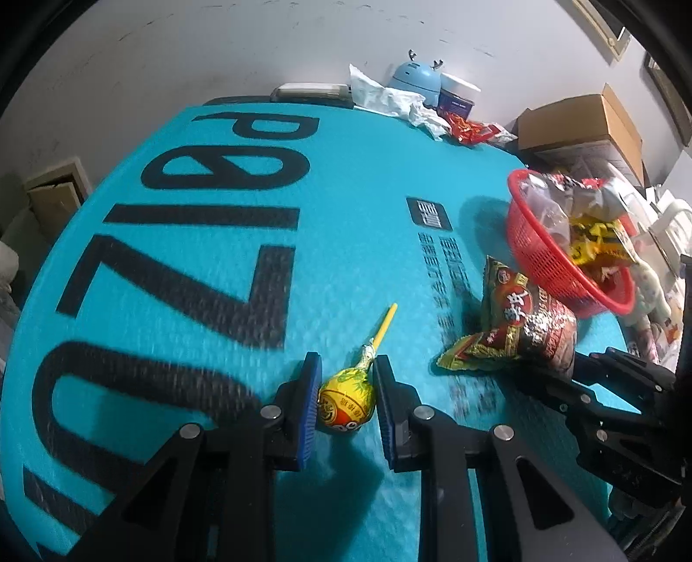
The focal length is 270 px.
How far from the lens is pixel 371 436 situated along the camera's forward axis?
111 millimetres

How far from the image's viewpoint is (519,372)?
5.10 inches

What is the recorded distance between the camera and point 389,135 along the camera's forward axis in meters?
0.31

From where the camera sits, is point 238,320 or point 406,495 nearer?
point 406,495

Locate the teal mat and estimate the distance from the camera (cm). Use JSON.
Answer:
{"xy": [207, 269], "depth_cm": 14.8}

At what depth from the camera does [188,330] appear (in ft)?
0.41

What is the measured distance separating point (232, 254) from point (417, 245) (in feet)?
0.42

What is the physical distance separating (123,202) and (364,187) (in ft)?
0.72

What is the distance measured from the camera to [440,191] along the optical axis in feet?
0.81

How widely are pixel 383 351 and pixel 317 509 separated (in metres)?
0.09

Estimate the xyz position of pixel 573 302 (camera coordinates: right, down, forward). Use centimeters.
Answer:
(18.1, 1.4, 15.4)

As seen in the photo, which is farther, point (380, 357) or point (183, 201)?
point (183, 201)

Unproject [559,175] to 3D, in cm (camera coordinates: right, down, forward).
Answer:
(19.9, -10.2, 17.7)

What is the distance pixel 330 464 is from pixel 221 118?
0.38m

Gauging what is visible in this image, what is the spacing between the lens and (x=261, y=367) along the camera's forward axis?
0.400ft

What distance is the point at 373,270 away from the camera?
17.0 centimetres

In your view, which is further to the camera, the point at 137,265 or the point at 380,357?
the point at 137,265

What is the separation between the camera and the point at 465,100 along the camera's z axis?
0.35 meters
